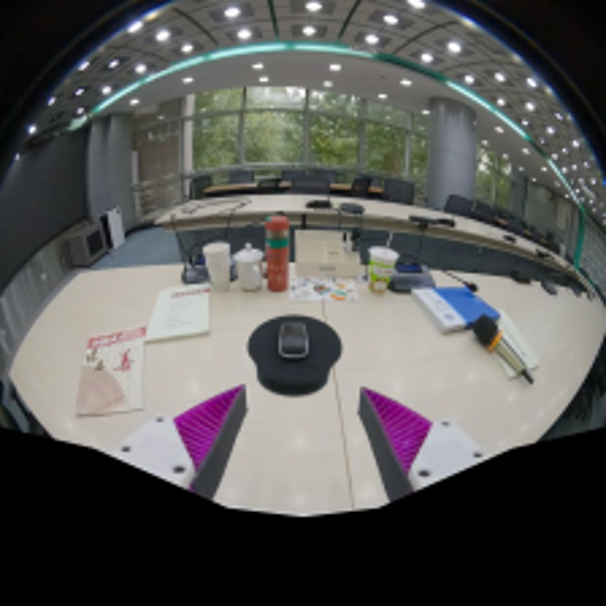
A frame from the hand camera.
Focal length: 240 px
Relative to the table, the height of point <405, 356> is 0.0 cm.
